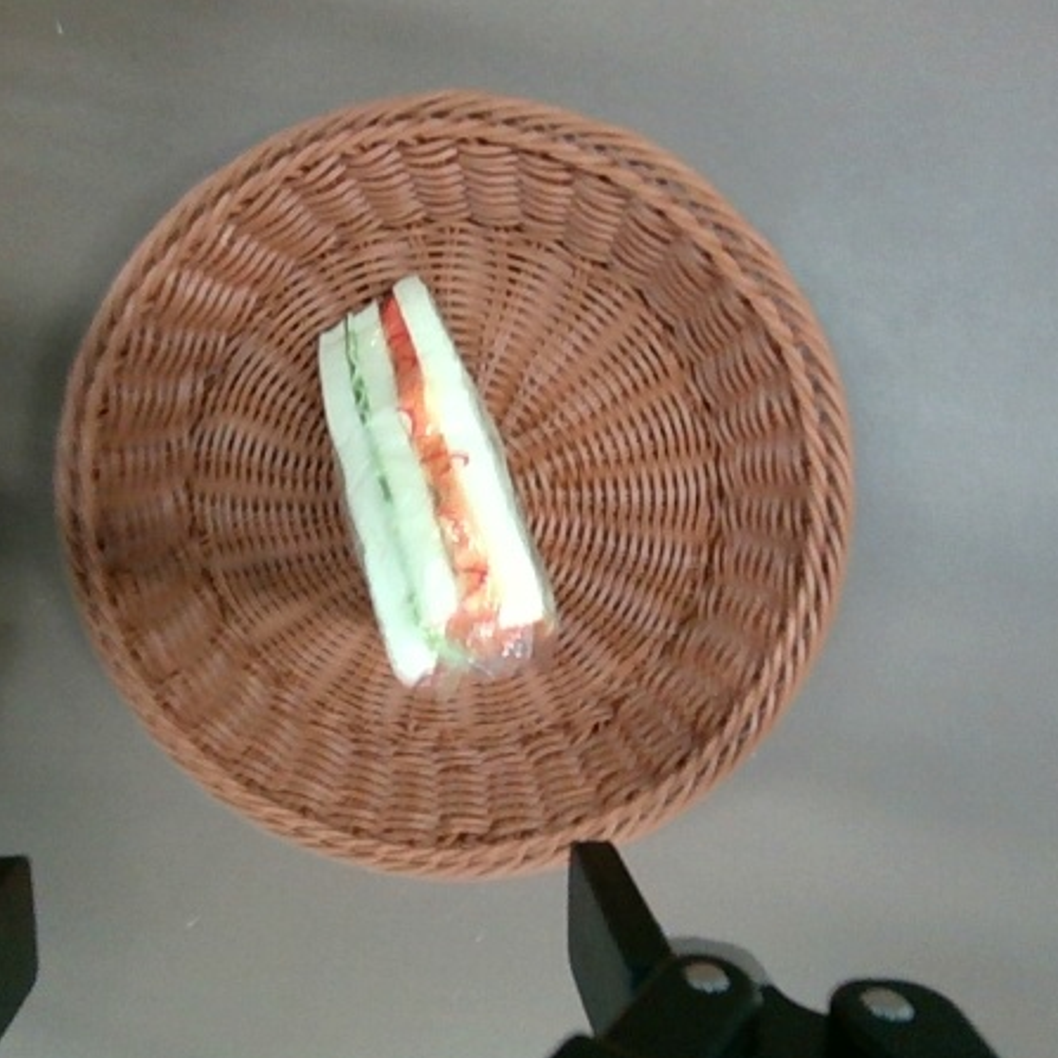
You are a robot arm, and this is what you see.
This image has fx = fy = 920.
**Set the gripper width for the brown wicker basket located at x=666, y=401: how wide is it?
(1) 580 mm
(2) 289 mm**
2

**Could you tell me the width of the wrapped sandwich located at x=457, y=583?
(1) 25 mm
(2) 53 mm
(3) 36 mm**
2

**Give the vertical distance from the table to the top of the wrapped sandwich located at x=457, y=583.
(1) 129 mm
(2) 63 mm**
1

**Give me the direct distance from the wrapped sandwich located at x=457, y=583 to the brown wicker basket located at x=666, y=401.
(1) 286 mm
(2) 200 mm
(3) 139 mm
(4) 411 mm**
3

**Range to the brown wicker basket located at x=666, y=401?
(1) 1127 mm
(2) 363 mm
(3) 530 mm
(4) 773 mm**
2

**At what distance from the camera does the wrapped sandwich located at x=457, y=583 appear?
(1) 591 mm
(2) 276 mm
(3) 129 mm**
2

